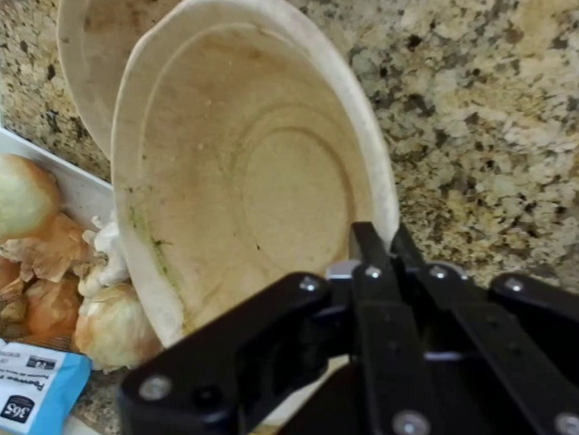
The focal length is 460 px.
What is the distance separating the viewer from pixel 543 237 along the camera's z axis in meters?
0.339

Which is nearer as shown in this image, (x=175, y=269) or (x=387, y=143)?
(x=175, y=269)

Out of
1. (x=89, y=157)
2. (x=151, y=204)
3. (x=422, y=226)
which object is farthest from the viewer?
(x=89, y=157)

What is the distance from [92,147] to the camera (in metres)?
0.483

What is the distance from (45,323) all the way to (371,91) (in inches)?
16.94

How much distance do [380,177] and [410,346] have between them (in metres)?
0.080

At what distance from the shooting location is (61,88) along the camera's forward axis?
0.464m

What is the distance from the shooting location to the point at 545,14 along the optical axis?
27.6 centimetres

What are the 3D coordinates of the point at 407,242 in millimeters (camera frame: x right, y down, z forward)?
(38, 8, 149)

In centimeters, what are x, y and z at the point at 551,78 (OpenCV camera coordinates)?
(16.7, -8.9, 29.0)

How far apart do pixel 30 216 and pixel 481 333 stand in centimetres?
48.1

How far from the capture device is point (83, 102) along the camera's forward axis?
384 millimetres

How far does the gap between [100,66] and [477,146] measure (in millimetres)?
302

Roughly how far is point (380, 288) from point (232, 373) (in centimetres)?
4.7

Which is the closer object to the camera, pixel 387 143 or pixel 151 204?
pixel 151 204

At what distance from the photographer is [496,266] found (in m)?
0.365

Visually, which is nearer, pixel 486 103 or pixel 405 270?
pixel 405 270

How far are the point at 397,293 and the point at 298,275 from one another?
0.086ft

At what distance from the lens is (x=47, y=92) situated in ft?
1.551

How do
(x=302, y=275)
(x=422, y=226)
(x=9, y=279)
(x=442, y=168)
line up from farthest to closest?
(x=9, y=279) → (x=422, y=226) → (x=442, y=168) → (x=302, y=275)

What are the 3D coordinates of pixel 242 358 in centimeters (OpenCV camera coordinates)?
(-1.0, 2.9, 9.6)

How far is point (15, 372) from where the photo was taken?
1.658 ft

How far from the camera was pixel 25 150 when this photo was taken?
0.479 meters
